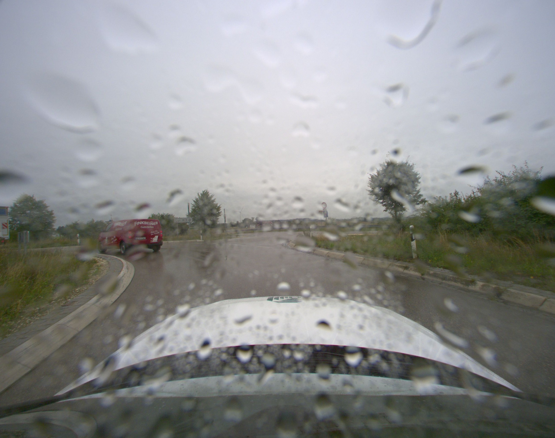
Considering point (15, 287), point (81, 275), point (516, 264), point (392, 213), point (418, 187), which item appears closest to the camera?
point (15, 287)

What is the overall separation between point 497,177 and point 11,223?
31.9 meters

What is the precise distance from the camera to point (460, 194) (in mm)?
11149

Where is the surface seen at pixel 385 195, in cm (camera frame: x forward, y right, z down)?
(1539, 775, -165)

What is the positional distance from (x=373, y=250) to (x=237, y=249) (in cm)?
740

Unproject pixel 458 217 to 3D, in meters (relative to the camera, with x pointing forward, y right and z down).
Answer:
(9.68, 8.25, -0.02)

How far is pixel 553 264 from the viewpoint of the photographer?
15.1 feet

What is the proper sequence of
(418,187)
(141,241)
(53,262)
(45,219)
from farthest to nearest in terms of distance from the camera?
(45,219) > (418,187) > (141,241) > (53,262)

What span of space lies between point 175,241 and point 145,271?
14.7m

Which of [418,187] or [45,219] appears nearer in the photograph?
[418,187]

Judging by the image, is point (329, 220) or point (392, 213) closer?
point (392, 213)

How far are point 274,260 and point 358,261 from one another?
9.95ft

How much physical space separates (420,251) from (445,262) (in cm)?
63

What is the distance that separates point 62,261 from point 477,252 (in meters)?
13.3

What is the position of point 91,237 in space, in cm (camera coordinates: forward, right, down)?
(2695, -2460, 255)

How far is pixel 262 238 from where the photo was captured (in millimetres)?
20463

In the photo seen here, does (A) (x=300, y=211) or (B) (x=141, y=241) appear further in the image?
(A) (x=300, y=211)

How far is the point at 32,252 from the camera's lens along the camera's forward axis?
949 cm

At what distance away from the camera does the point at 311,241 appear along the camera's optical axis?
40.4 ft

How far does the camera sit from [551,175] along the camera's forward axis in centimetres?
969

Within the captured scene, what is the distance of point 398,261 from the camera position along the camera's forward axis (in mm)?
6340

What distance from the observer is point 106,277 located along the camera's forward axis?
18.4 feet

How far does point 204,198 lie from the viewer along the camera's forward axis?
92.0 feet
